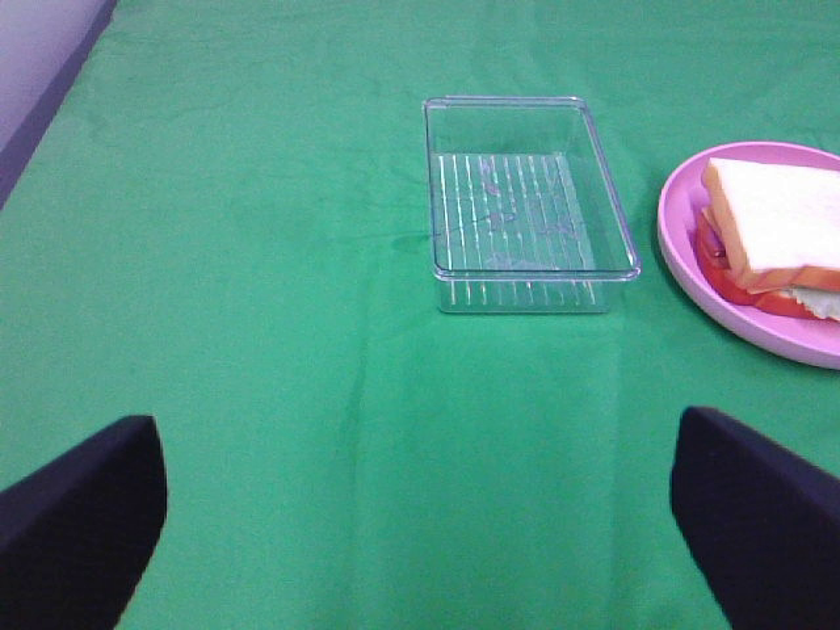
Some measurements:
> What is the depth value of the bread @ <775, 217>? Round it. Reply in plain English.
About 45cm.
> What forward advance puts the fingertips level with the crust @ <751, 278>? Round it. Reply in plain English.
Approximately 30cm.
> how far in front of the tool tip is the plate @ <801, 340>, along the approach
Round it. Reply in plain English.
Something like 26cm.
